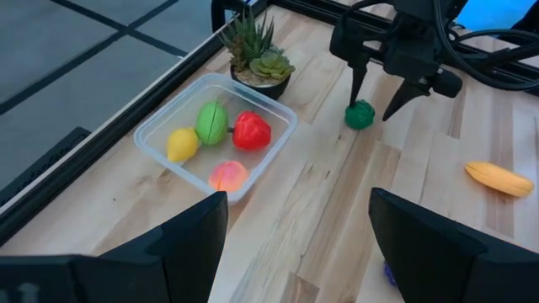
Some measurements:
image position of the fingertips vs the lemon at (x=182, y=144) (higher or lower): lower
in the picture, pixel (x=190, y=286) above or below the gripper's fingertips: below
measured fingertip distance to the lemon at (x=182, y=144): 12.1 inches
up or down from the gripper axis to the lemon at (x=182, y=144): down
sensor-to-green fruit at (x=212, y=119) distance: 15.9 inches
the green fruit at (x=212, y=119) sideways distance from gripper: 3.9 inches to the left
